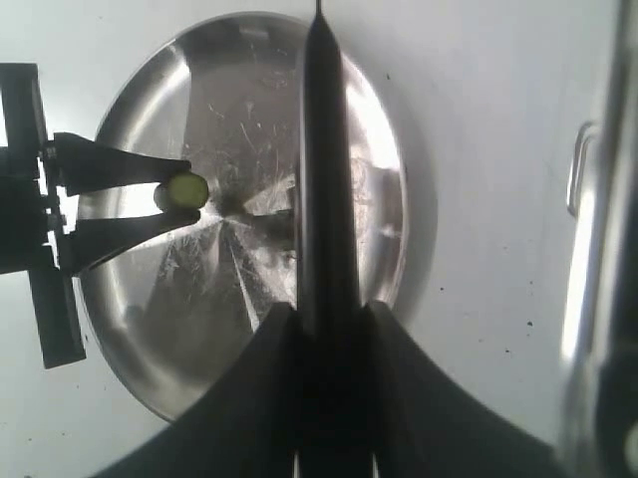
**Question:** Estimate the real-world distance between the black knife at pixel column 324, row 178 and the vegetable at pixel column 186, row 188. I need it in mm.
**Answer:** approx. 224 mm

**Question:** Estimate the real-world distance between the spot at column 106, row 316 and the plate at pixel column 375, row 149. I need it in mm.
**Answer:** approx. 232 mm

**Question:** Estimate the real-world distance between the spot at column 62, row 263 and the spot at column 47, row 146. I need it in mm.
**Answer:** approx. 64 mm

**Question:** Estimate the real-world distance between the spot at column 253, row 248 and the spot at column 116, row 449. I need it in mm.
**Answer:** approx. 182 mm

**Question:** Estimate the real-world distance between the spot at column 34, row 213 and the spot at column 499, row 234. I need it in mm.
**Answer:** approx. 236 mm

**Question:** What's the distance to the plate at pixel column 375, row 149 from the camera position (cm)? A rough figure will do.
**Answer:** approx. 27 cm

